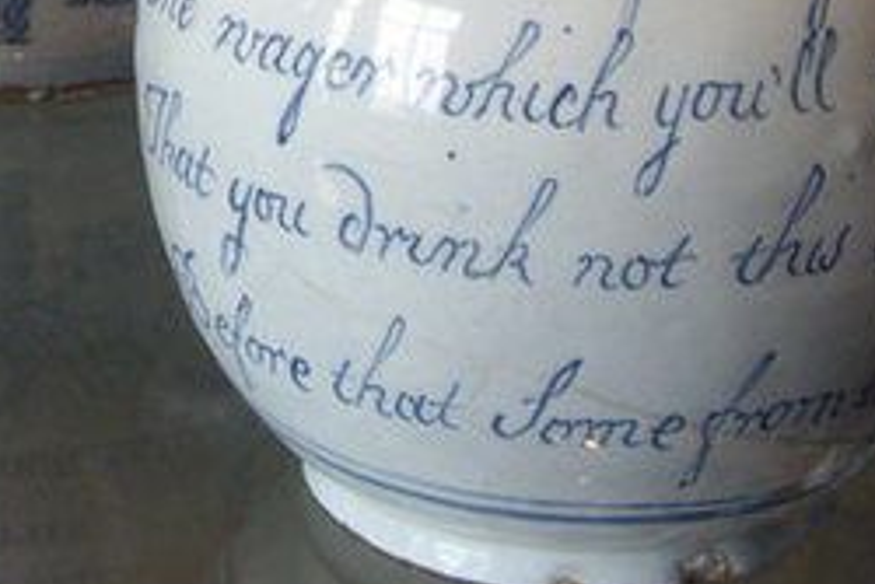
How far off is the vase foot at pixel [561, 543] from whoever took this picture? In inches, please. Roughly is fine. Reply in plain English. I'd say 24 inches.
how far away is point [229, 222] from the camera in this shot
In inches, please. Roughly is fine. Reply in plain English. Estimated at 24 inches.
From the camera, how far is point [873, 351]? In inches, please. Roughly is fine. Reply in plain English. Maybe 24 inches.
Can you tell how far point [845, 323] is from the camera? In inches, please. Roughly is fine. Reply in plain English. Roughly 23 inches.
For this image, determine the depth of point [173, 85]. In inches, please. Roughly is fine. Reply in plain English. I'd estimate 24 inches.
